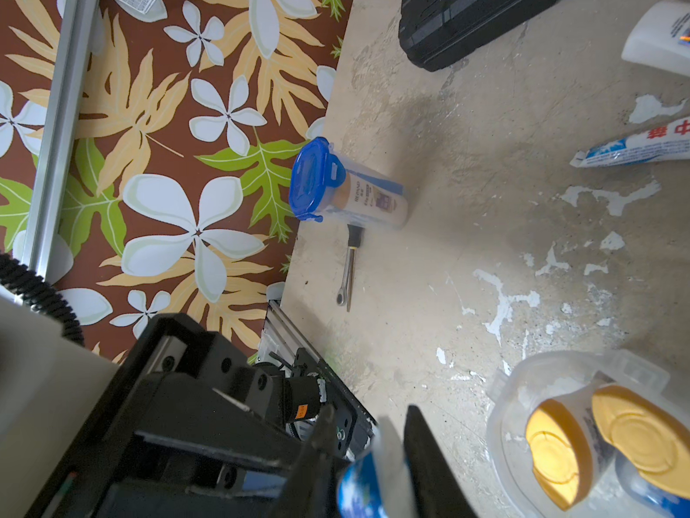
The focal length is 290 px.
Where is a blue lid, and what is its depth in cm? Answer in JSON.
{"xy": [318, 171], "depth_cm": 31.8}
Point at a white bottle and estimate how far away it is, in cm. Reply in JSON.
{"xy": [664, 44], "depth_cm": 20.3}
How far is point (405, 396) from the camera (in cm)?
37.1
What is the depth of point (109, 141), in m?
0.502
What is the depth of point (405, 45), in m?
0.368
